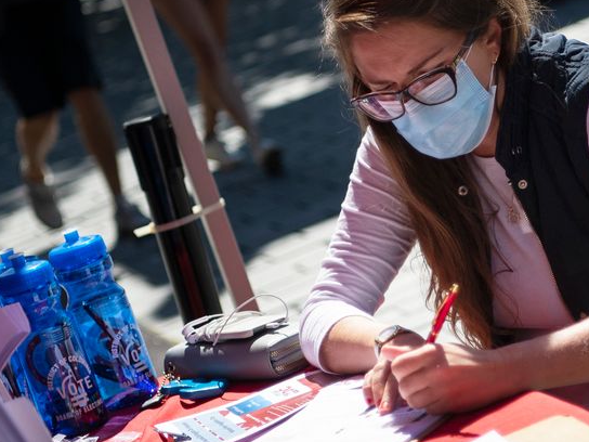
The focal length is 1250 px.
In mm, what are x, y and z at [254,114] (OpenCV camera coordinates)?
(-249, -679, 8006)

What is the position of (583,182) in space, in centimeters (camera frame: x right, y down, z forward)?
(49, -7, 209)

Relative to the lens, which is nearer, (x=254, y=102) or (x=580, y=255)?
(x=580, y=255)

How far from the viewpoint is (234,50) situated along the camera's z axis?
1074cm

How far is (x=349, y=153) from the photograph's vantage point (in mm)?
6821

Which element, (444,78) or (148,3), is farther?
(148,3)

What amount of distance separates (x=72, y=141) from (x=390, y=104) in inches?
296

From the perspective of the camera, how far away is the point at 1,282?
2.31 metres

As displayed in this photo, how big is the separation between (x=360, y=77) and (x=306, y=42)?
8191mm

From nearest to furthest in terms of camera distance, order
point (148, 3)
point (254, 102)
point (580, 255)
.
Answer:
point (580, 255)
point (148, 3)
point (254, 102)

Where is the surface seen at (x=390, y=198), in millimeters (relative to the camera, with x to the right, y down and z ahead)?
(188, -44, 2442)

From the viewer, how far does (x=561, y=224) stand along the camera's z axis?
2.12 metres

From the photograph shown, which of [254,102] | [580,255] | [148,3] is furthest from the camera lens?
[254,102]

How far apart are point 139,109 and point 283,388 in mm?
7827

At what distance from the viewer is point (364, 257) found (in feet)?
8.01

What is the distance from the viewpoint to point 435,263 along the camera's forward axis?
7.67 feet

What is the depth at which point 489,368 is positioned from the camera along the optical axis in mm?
1783

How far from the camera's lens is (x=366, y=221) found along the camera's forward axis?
2.46 m

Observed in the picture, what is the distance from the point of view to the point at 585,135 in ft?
6.80

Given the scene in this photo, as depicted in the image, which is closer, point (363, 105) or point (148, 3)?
point (363, 105)

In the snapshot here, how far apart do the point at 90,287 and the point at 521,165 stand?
84cm

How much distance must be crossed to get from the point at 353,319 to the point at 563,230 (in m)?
0.40

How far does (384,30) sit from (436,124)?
0.20 meters
